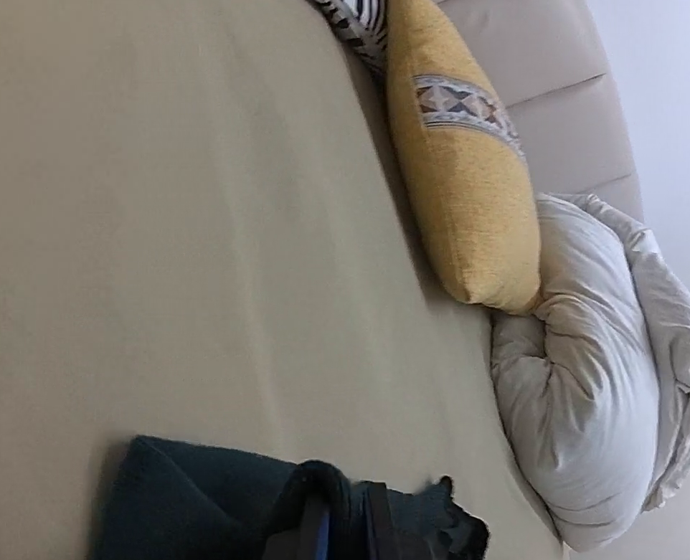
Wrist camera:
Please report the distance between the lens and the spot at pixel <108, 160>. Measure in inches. 5.2 inches
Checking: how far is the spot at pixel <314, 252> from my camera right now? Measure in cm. 23.5 centimeters
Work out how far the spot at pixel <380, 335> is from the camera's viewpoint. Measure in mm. 275 millimeters
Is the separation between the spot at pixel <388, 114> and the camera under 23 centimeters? no
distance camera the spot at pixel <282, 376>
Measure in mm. 176 millimeters
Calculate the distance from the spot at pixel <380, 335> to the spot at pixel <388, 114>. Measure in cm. 32.9 centimeters
